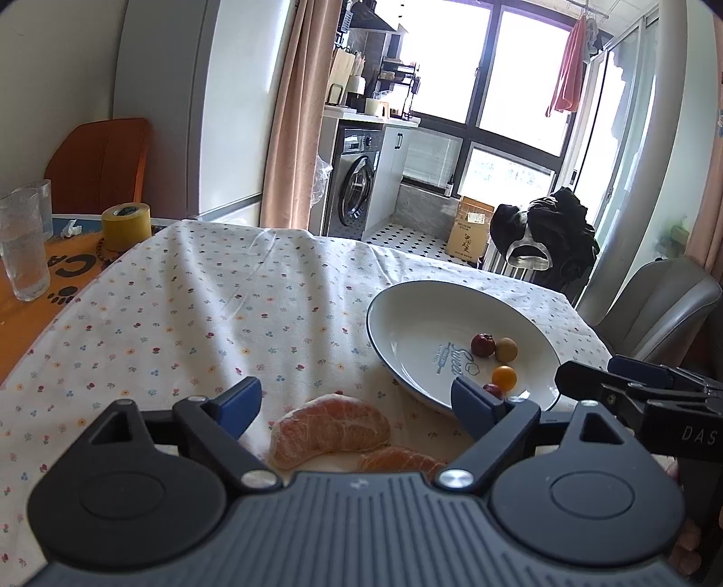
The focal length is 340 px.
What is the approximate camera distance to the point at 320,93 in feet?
3.601

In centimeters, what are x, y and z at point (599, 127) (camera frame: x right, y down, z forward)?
(152.4, -109.3, 148.5)

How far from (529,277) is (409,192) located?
1.806 metres

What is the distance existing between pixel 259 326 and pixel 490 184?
2.786 meters

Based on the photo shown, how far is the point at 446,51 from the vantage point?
2.190 meters

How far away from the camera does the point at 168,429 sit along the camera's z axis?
82 mm

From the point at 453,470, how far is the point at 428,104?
302.0 centimetres

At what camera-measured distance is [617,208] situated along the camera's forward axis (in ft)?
3.721

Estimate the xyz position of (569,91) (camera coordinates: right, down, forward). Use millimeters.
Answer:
(1252, -1237, 1395)

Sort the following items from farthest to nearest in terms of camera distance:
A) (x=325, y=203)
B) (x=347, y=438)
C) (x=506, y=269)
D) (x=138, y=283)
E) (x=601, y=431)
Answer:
(x=325, y=203), (x=506, y=269), (x=138, y=283), (x=347, y=438), (x=601, y=431)

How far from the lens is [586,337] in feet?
1.410

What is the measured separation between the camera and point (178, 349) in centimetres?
27.3

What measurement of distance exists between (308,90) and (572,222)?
1.095 m

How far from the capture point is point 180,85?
0.726 metres

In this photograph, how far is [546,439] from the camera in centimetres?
8.0

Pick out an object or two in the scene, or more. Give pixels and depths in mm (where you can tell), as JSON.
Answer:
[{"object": "plate", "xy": [416, 316], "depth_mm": 363}, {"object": "grey chair", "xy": [654, 303]}]

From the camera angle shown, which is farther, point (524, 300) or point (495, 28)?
point (495, 28)

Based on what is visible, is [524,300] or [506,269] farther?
[506,269]
